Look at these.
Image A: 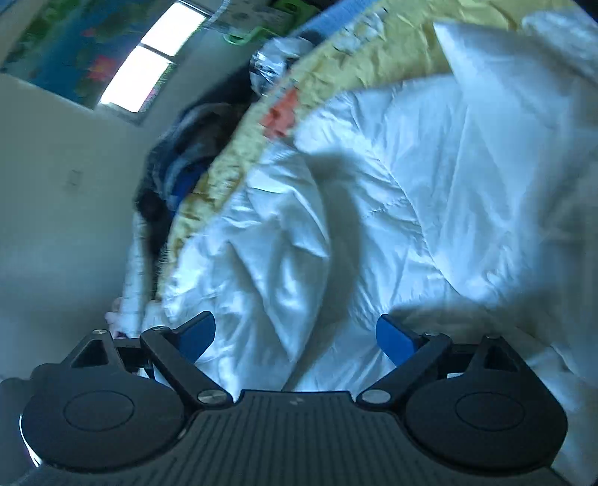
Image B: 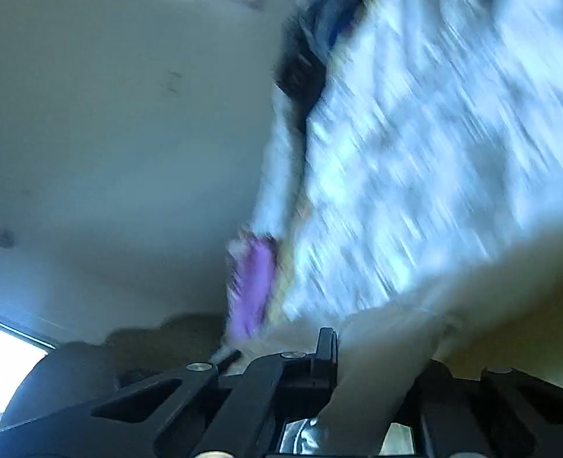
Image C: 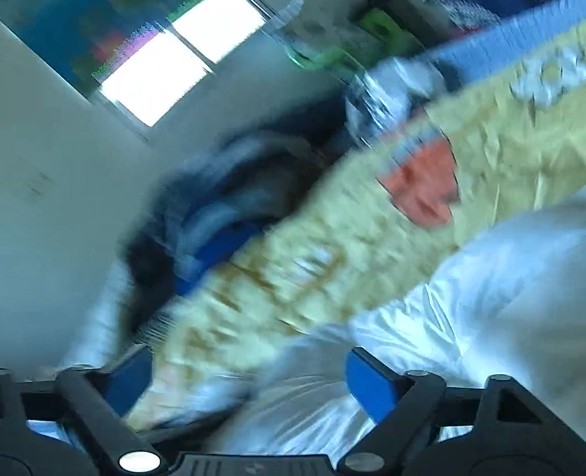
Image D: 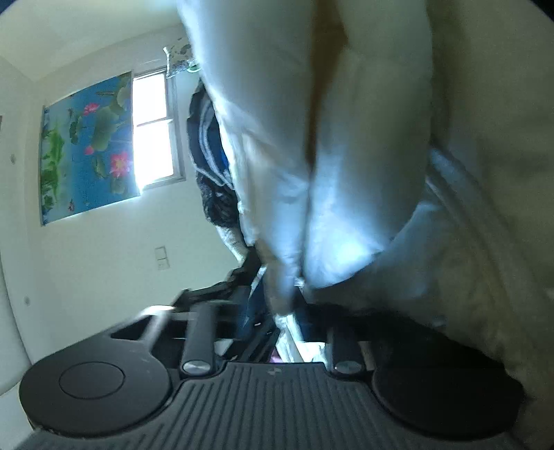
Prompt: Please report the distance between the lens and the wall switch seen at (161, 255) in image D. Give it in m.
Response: 1.92 m

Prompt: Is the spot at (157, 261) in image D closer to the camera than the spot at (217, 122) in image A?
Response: no

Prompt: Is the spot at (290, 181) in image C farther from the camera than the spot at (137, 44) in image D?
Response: no

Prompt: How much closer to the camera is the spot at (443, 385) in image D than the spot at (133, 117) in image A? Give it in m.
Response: 1.57 m

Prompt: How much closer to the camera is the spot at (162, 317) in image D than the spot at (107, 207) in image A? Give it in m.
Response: 1.60 m

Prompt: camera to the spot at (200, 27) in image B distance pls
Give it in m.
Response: 2.20 m

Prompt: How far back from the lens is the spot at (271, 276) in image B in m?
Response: 1.08 m

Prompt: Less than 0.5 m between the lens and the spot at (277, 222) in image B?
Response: no

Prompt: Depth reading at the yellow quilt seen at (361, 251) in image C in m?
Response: 0.36 m

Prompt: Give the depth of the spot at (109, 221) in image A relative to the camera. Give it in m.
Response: 1.71 m

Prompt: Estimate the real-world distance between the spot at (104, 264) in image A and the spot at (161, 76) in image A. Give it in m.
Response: 1.50 m

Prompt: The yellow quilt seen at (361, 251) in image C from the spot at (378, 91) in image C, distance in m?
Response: 0.35 m

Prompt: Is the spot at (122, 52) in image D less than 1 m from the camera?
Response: no

